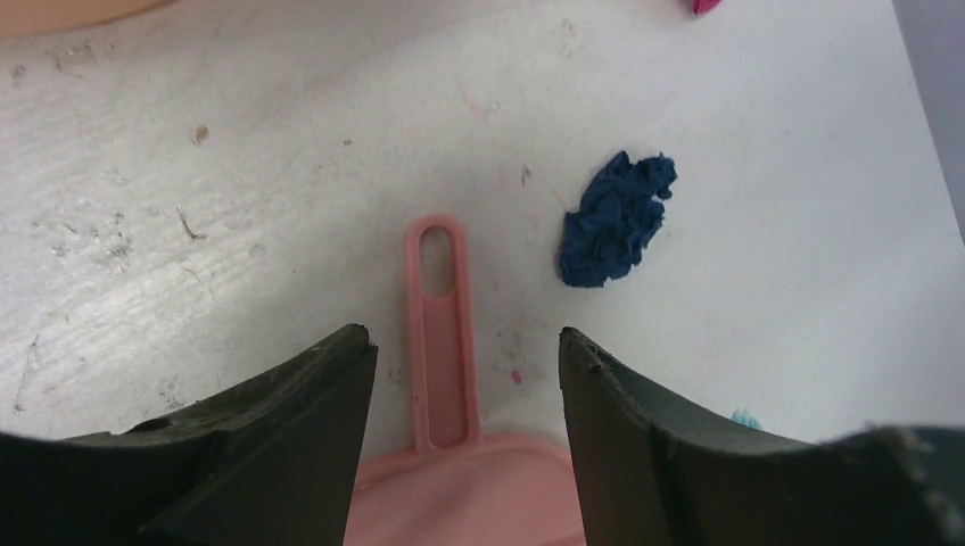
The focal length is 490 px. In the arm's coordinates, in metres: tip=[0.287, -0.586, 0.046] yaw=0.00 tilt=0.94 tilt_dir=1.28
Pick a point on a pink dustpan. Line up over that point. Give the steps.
Pink dustpan: at (477, 489)
Going straight down, the gripper lands at: (440, 327)
Error right in the image ~ 0.014 m
Error up in the image ~ -0.059 m
Image right, in the arm's axes = (cos(yaw), sin(yaw)) = (cos(0.00), sin(0.00)) = (1.000, 0.000)
Image up, in the arm's axes = (-sin(yaw), cos(yaw)) = (0.000, 1.000)
Move = error right * image right + error up * image up = 0.014 * (1.000, 0.000) + (-0.059) * (0.000, 1.000) = (0.014, -0.059) m
New position = tip + move = (0.287, -0.586) + (0.014, -0.059) = (0.301, -0.645) m
Length of the move = sqrt(0.014**2 + (-0.059)**2) = 0.061 m
Lined up before the move (within 0.02 m)? 0.061 >= 0.02, so no
